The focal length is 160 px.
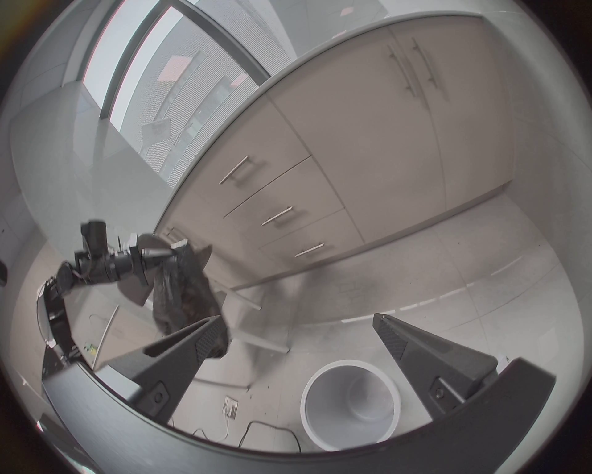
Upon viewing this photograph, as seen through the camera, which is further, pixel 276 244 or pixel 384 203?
pixel 276 244

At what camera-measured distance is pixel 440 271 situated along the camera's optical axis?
1.593 feet

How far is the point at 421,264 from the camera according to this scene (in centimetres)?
55.5

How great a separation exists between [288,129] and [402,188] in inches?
16.33

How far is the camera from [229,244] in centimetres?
77.4

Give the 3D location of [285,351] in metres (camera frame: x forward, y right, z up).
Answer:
(0.648, -0.053, -0.529)

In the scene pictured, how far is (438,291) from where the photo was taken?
449mm

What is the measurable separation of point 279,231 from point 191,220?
1.420 feet

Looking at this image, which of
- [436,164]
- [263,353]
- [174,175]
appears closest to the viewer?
[436,164]

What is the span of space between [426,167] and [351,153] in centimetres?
26.6

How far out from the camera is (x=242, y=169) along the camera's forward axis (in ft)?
1.61

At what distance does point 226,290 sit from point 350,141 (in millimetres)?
899

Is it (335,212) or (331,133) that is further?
(335,212)

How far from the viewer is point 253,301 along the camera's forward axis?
106.8 centimetres

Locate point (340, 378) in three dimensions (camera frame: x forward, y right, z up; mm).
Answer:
(327, 116, -373)

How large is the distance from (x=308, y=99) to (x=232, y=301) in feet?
4.50

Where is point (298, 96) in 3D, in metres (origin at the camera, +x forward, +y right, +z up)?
(0.330, 0.005, 0.360)

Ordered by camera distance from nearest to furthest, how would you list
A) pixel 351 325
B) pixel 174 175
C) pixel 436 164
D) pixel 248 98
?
pixel 248 98 → pixel 436 164 → pixel 351 325 → pixel 174 175

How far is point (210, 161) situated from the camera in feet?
1.55

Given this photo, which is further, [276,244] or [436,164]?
[276,244]

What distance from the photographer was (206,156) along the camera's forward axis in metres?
0.46

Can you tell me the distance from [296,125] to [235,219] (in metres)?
0.44

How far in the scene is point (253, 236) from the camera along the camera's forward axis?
2.345ft
